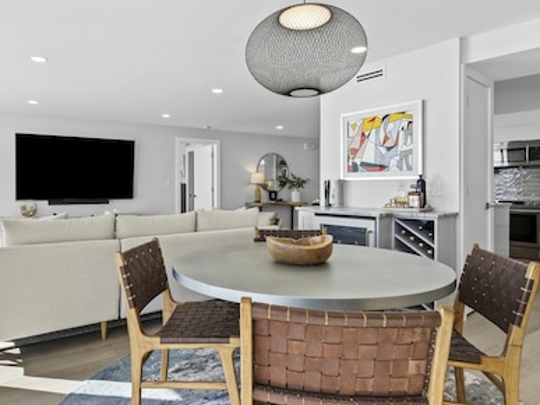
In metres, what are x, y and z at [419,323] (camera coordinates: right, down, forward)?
(0.31, 0.26, 0.92)

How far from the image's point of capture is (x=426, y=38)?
3446mm

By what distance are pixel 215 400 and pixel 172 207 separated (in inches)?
239

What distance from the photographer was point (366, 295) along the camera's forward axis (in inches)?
50.4

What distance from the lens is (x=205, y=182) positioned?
322 inches

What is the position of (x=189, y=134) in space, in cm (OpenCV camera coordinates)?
(-164, -135, 784)

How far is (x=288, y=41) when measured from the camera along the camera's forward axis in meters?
1.68

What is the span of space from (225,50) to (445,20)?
174 cm

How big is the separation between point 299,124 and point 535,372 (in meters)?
5.67

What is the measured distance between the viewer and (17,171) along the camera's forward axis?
5.98 metres

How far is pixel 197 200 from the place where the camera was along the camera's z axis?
8.27 metres

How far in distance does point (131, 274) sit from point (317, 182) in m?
8.52

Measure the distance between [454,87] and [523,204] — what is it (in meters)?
3.73

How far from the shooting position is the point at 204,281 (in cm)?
138

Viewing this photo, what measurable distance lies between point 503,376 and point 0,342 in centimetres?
273

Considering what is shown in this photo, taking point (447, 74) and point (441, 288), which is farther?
point (447, 74)

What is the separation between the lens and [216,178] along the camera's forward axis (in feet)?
26.4

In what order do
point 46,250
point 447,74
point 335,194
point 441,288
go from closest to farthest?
point 441,288, point 46,250, point 447,74, point 335,194

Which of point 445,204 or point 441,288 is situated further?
point 445,204

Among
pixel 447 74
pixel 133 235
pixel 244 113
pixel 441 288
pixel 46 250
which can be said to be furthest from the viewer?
pixel 244 113

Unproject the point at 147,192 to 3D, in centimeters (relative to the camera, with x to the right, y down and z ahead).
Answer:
(-233, -20, 734)

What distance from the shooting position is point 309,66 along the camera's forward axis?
1.74 m
